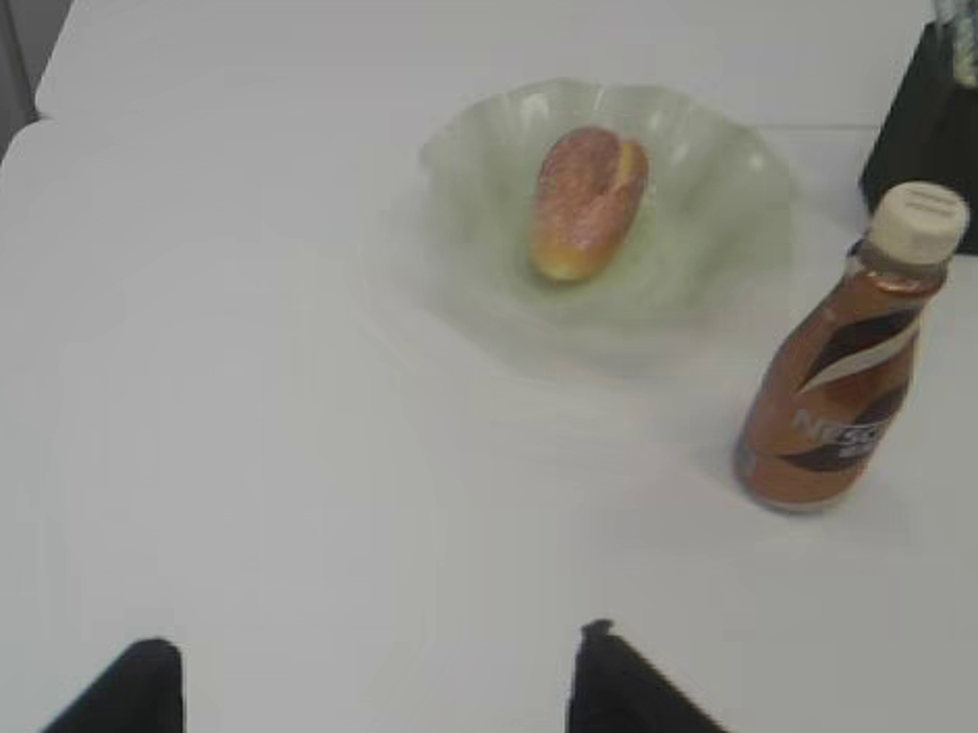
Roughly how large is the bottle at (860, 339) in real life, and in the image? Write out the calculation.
True span ≈ 16.2 cm
Opposite edges: (768, 503), (947, 189)
Apparent span = √((947 - 768)² + (503 - 189)²) = 361 px
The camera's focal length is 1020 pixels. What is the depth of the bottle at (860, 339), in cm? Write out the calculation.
Depth = focal length × true span / apparent span = 1020 × 16.2 / 361 = 45.8 cm
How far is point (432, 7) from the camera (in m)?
0.804
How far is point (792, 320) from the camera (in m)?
0.581
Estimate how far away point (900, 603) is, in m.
0.466
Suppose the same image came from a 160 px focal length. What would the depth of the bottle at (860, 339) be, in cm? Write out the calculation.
Depth = focal length × true span / apparent span = 160 × 16.2 / 361 = 7.2 cm
